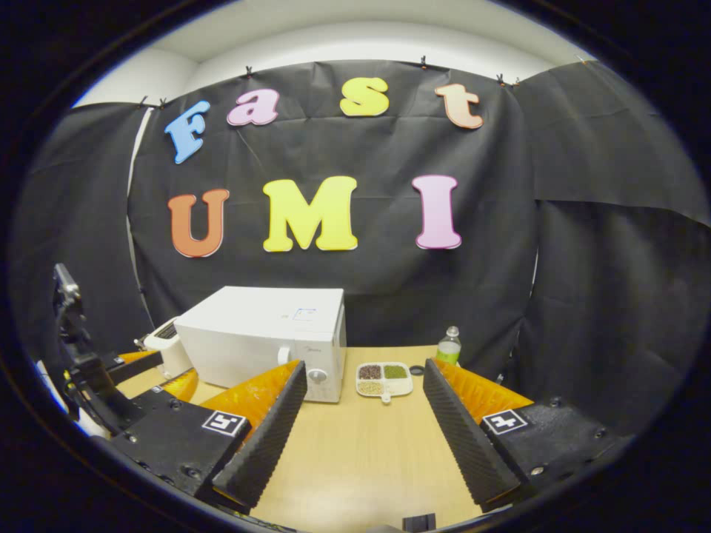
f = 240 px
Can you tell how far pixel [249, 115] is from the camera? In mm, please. 708mm
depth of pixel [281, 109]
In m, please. 0.721m
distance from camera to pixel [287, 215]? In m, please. 0.841m
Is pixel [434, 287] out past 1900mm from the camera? nope
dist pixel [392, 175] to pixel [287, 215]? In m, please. 0.418m
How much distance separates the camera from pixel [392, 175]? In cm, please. 79.2cm
